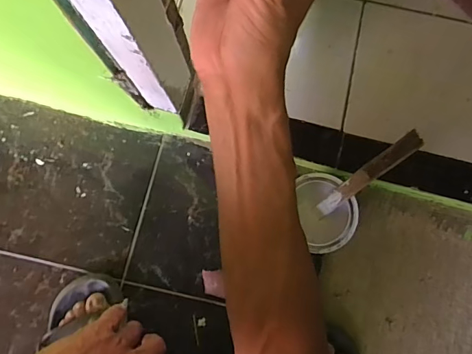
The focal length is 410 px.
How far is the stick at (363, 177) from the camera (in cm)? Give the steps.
Opposite edges: (318, 211), (419, 135)
Actual size ≈ 15.8 cm
Size in pixels = sqrt((419 - 318)^2 + (211 - 135)^2) = 126 px
Depth = focal length * actual size / size in pixels = 410 * 15.8 / 126 = 51.4 cm
